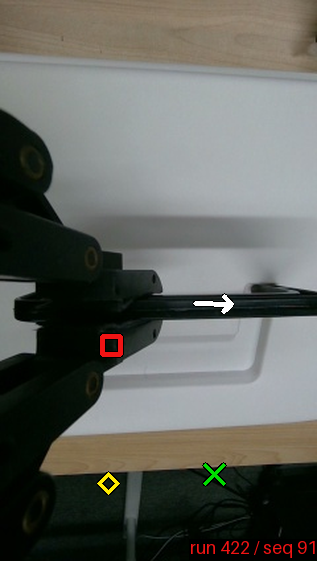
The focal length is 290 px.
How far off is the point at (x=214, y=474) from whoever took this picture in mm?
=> 1332
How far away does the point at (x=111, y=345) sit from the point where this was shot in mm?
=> 80
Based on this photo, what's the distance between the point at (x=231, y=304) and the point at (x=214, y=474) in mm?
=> 1541
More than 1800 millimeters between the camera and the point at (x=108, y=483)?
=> no
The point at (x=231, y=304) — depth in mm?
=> 102
